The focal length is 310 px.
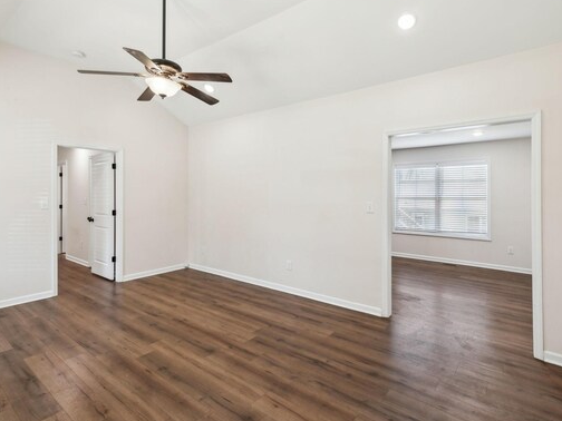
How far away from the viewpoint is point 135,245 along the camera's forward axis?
5027 mm

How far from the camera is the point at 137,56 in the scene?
86.4 inches

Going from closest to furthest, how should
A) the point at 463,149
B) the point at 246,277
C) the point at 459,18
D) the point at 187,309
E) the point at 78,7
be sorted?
the point at 459,18 < the point at 78,7 < the point at 187,309 < the point at 246,277 < the point at 463,149

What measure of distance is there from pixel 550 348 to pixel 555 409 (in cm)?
72

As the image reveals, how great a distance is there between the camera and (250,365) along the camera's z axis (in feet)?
8.29

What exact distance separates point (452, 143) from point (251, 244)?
4500mm

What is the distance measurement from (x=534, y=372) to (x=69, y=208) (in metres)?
7.86

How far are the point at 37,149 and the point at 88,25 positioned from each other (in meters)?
1.76

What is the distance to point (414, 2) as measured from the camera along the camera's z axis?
2.44 metres

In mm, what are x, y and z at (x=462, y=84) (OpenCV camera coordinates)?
(1719, -1204, 2897)

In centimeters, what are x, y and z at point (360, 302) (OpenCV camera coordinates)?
(93, 108, 365)

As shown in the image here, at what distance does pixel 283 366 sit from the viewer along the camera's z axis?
2.51 metres

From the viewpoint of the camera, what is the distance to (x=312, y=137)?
400 cm

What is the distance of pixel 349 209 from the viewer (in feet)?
12.1

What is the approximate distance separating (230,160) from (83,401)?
363 centimetres

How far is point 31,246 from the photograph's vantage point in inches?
157

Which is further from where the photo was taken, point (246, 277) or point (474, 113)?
point (246, 277)

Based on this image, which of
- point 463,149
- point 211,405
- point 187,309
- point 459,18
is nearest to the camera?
point 211,405

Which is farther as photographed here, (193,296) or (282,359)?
(193,296)

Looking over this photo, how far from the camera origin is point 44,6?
9.74 ft

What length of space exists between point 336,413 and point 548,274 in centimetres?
207

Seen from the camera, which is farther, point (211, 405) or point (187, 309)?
point (187, 309)

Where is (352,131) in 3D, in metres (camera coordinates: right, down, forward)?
(0.85, -0.93, 3.63)
